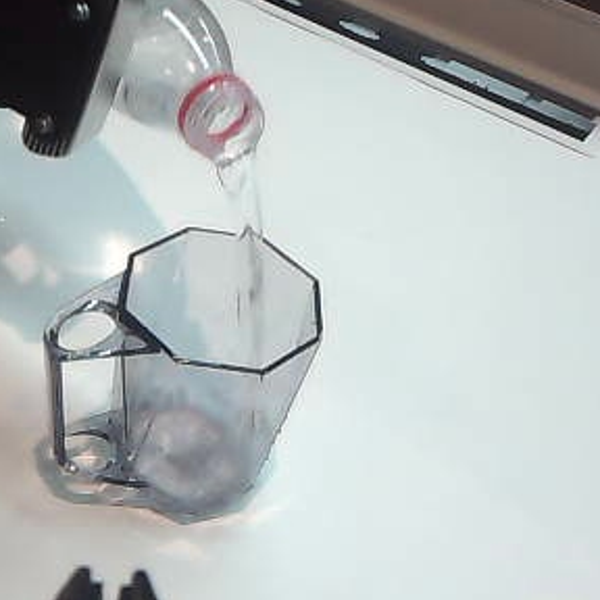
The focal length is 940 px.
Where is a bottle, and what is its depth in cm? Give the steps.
Position in the image: (182, 86)
Edge pixels: (116, 88), (224, 33)
Size in the image = sqrt((224 - 116)**2 + (88 - 33)**2) = 121 px
True size ~ 4.9 cm
Depth = focal length * true size / size in the image = 940 * 4.9 / 121 = 38.1 cm
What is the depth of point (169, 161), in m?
0.611
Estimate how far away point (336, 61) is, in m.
0.754
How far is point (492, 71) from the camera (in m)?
0.777
